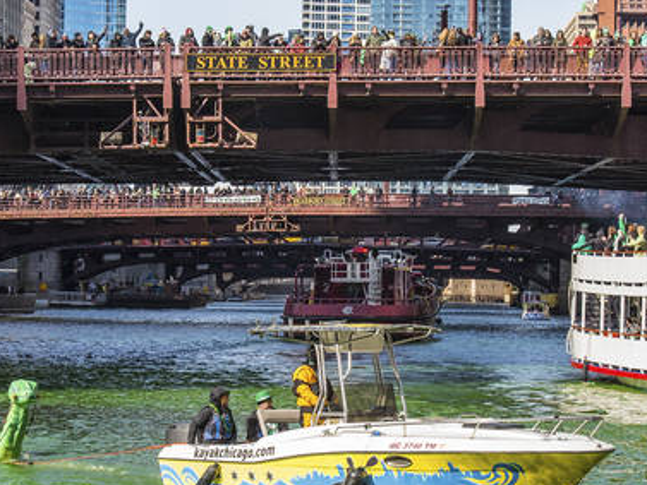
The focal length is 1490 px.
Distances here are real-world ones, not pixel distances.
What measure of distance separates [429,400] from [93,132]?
14.9 m

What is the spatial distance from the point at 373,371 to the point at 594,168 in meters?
32.0

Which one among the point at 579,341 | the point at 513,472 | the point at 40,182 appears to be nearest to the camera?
the point at 513,472

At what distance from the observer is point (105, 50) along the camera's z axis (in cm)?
4615

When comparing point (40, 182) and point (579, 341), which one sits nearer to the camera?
point (579, 341)

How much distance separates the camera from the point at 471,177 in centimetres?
6548

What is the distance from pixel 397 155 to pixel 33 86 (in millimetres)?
13593

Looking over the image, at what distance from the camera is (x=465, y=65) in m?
46.1

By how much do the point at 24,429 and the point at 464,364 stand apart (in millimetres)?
41594

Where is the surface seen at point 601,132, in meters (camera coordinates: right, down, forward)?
(9.52, -3.77, 51.15)

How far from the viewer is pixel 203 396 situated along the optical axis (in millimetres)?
48193

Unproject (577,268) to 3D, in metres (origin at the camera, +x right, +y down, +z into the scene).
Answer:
(9.79, 0.99, 57.62)

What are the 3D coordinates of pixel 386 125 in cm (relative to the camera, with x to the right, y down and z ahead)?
(223, -411, 5241)

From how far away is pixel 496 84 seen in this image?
46018mm

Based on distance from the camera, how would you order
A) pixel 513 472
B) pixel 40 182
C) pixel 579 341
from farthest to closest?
pixel 40 182
pixel 579 341
pixel 513 472

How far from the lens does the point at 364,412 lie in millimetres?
25136

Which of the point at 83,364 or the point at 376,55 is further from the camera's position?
the point at 83,364

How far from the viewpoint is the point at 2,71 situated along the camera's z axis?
152 ft

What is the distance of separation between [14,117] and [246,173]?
13858 mm

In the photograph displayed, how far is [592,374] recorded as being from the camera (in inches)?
2206

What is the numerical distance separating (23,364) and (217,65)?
22.4 m

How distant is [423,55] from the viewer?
151 ft

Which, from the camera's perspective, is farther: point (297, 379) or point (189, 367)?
point (189, 367)
